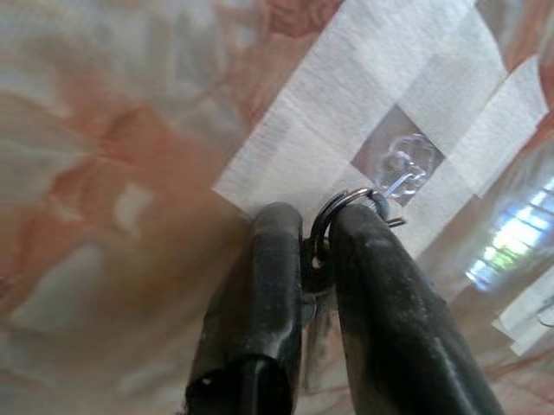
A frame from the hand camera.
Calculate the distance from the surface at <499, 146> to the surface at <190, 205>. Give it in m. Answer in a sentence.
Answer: The distance from the surface at <499, 146> to the surface at <190, 205> is 0.117 m.
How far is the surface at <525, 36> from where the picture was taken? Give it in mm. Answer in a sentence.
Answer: Along the camera's viewing axis, the surface at <525, 36> is 112 mm out.
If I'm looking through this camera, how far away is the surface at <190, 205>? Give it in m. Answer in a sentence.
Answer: In this image, the depth of the surface at <190, 205> is roughly 0.098 m.
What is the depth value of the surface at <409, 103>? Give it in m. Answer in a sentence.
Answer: In camera coordinates, the surface at <409, 103> has a depth of 0.107 m.
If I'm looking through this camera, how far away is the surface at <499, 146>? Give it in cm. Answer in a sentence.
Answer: The surface at <499, 146> lies at roughly 13.3 cm from the camera.
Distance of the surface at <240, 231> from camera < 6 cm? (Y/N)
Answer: N
